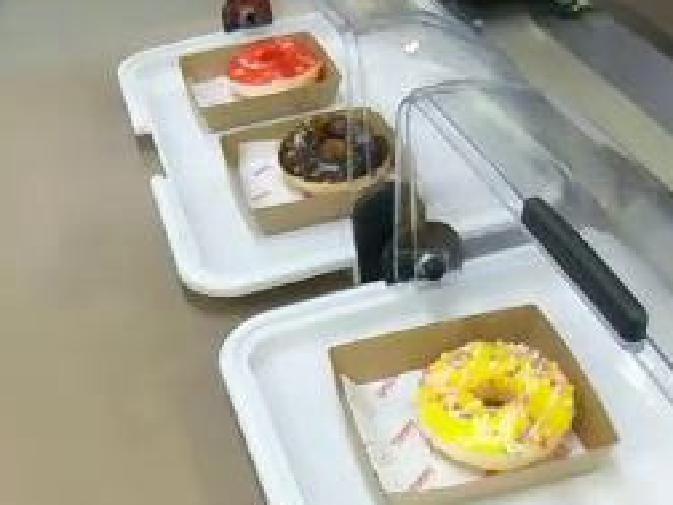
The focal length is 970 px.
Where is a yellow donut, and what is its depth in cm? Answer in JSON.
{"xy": [495, 404], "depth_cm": 56.9}
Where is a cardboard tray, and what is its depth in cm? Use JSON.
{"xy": [407, 351], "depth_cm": 62.0}
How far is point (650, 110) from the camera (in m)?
2.564
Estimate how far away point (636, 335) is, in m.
0.354
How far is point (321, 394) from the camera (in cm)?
61.9
